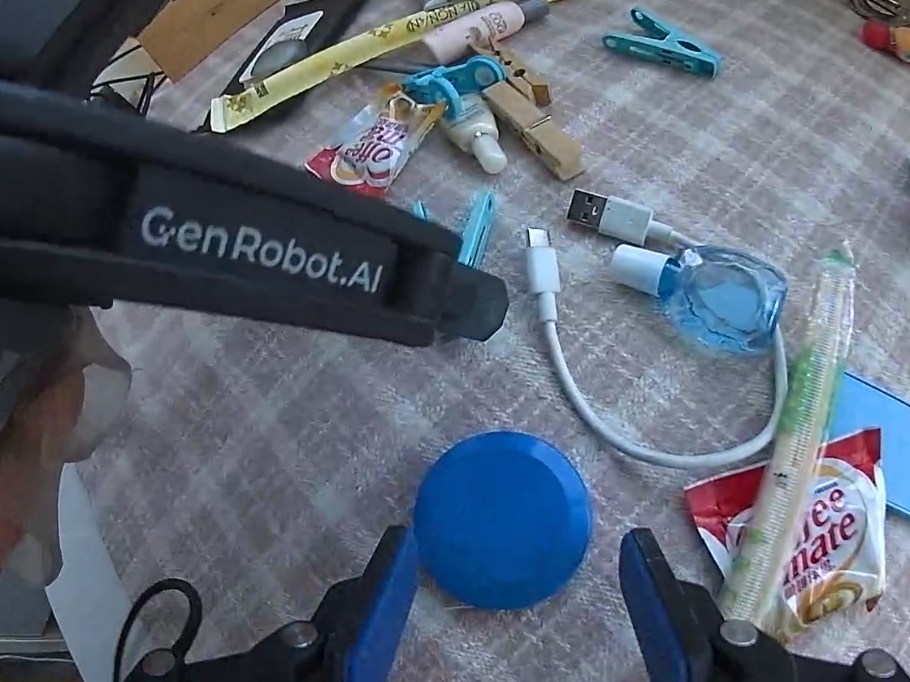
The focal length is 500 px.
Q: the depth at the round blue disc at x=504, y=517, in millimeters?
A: 132 mm
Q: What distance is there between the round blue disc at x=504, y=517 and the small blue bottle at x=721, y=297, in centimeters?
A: 9 cm
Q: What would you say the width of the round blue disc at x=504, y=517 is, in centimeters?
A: 5 cm
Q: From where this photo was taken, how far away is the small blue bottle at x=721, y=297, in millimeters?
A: 139 mm
